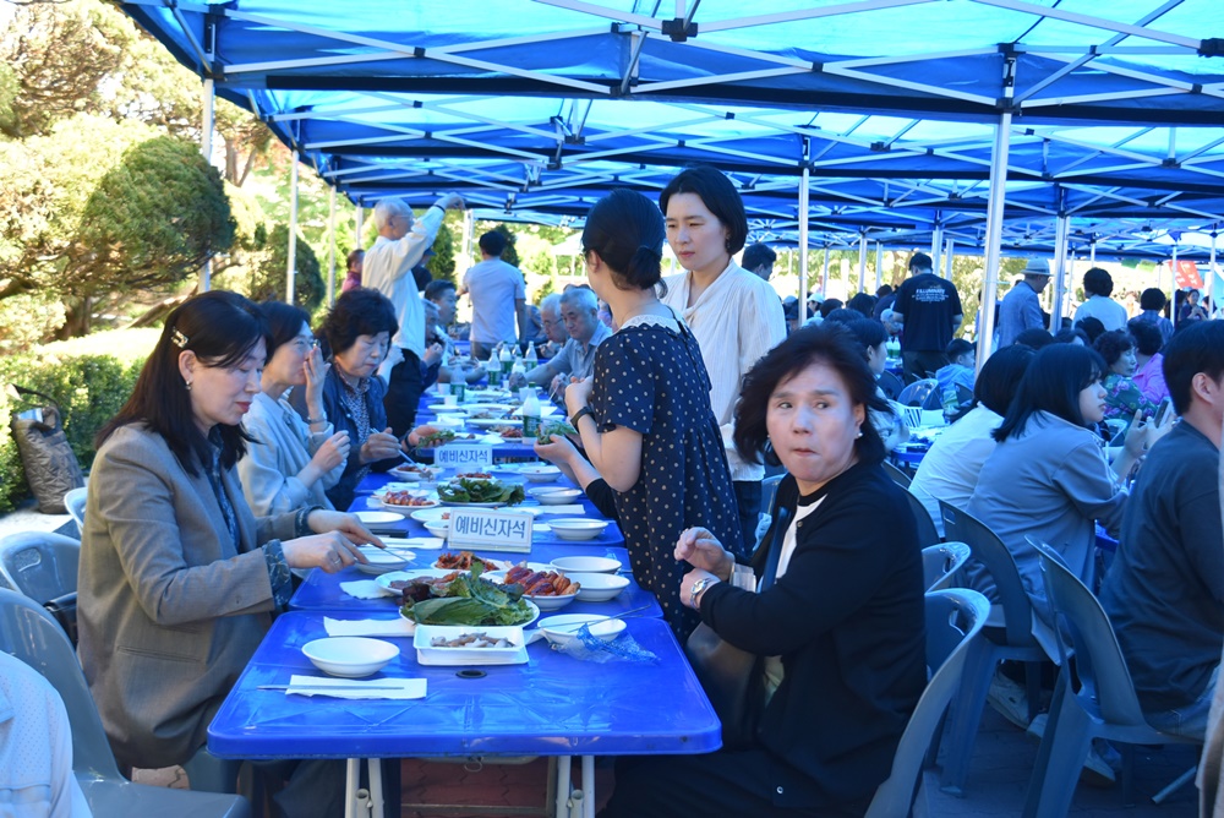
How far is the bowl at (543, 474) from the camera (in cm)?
461.7
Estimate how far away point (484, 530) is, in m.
3.546
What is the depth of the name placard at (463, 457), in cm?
492.7
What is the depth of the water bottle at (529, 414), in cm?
570.6
